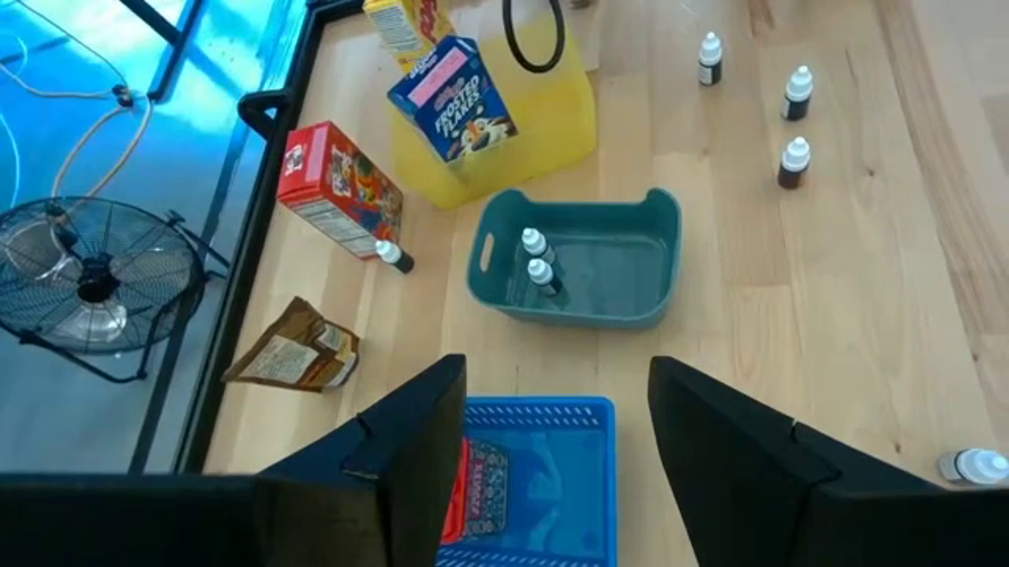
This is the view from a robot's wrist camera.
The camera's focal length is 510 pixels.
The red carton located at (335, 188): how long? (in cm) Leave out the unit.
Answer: 11.4
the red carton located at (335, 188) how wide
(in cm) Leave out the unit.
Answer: 7.9
